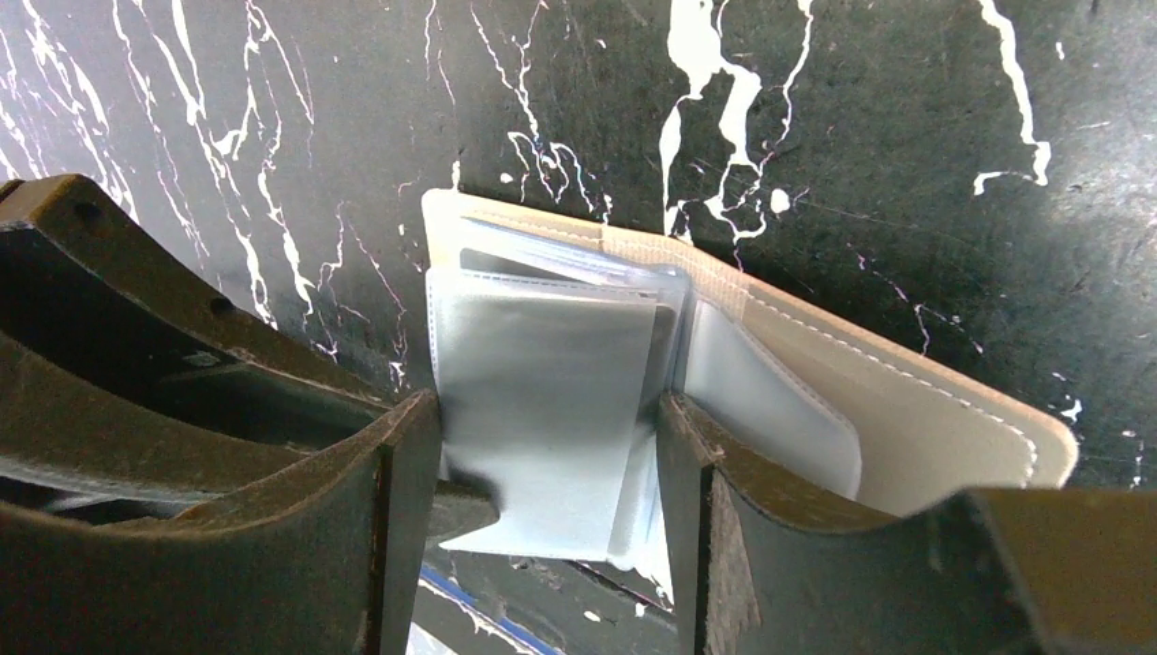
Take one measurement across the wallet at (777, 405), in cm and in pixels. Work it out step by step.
Real size ≈ 13.1 cm
Endpoints: (434, 368), (1073, 438)
Size in the image = √((1073 − 434)² + (438 − 368)²) = 643 px
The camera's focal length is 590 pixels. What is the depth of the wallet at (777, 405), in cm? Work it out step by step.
Distance = focal length × real size ÷ size in the image = 590 × 13.1 ÷ 643 = 12.0 cm
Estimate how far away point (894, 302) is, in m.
0.118
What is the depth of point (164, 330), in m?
0.128
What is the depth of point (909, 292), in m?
0.115
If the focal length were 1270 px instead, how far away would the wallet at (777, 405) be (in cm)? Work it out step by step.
Distance = focal length × real size ÷ size in the image = 1270 × 13.1 ÷ 643 = 25.9 cm
